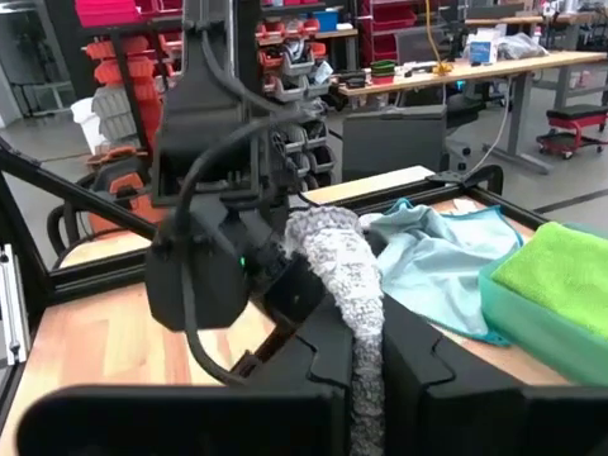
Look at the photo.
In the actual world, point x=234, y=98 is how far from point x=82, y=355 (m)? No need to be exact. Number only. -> 0.37
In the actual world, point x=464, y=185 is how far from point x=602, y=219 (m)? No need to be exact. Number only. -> 1.91
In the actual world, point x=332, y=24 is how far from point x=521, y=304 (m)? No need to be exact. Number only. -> 4.44
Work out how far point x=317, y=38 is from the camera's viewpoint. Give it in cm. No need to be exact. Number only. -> 404
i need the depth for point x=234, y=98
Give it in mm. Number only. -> 315
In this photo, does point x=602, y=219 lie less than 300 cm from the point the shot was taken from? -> yes
